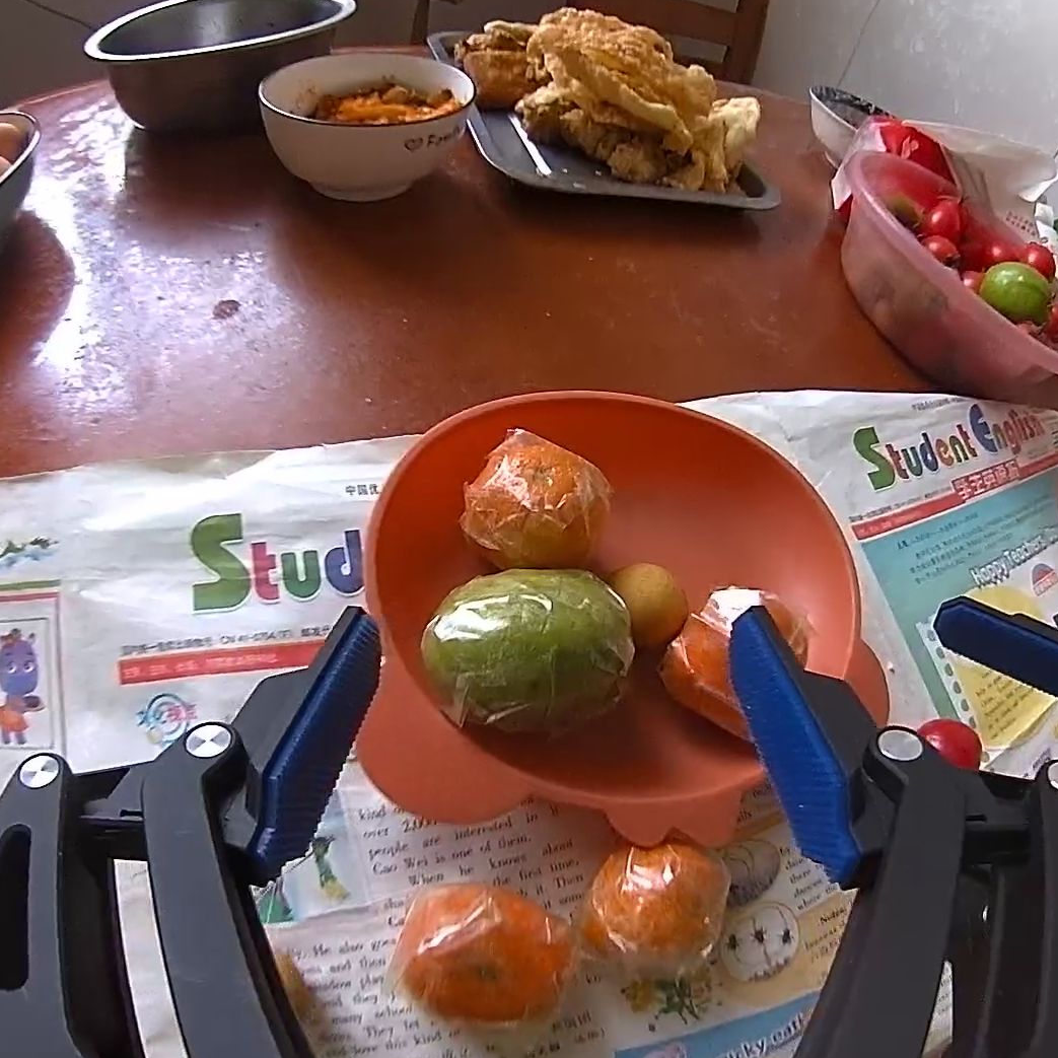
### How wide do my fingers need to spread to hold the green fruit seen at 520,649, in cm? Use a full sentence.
The green fruit seen at 520,649 measures 5cm across.

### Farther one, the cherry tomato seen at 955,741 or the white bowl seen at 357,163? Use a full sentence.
Of the cherry tomato seen at 955,741 and the white bowl seen at 357,163, the camera is farther from the white bowl.

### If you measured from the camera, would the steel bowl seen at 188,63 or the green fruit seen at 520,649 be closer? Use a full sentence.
Looking at the steel bowl seen at 188,63 and the green fruit seen at 520,649, what sits nearer the lens is the green fruit.

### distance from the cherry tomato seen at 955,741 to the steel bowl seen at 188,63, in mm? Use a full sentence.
The steel bowl seen at 188,63 lies at a distance from the cherry tomato seen at 955,741 of about 474mm.

